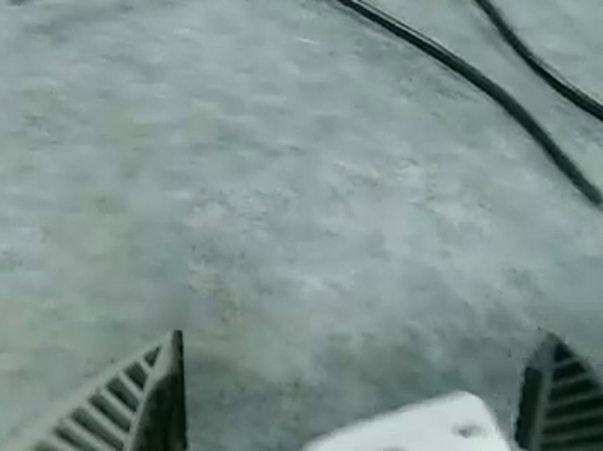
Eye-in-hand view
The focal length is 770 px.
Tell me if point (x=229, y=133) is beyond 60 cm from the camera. No.
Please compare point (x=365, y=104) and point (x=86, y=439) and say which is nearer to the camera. Point (x=86, y=439).
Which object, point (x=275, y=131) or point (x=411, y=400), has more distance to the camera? Point (x=275, y=131) sits farther back.
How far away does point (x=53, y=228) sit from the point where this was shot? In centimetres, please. Point (x=53, y=228) sits about 20.2 cm away.
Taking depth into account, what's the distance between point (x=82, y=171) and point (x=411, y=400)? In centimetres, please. It's about 11.1 cm.
